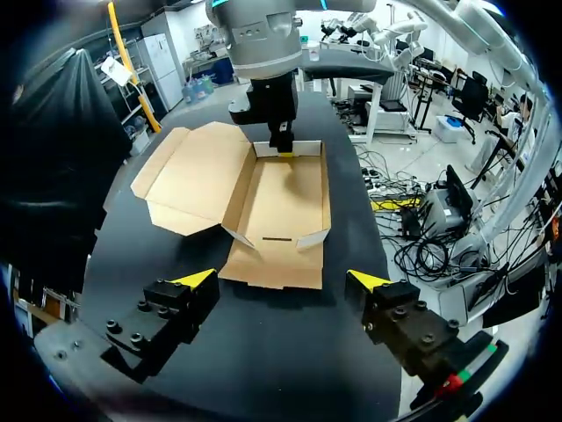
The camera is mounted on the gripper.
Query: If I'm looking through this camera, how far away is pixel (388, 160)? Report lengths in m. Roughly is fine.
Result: I'd estimate 1.43m.
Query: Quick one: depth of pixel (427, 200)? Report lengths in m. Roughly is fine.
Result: The camera is 0.85m from pixel (427, 200).
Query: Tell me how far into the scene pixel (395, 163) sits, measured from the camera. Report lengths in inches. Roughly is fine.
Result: Roughly 55in.
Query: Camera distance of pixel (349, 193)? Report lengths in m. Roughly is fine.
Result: I'd estimate 0.31m.
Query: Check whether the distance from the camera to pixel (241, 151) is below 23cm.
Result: No
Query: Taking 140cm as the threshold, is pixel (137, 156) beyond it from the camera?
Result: Yes
